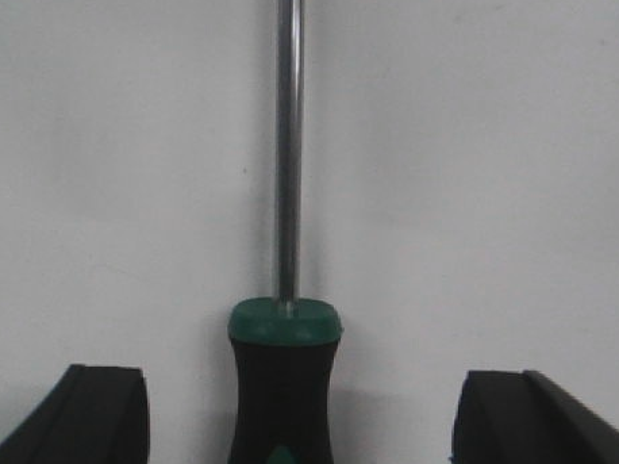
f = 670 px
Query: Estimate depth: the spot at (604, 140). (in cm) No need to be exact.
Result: 16 cm
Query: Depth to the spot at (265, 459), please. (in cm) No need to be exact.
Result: 14 cm
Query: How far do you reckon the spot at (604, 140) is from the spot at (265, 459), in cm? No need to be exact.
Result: 11 cm
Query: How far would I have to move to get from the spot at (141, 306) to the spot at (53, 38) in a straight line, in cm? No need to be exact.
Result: 7 cm
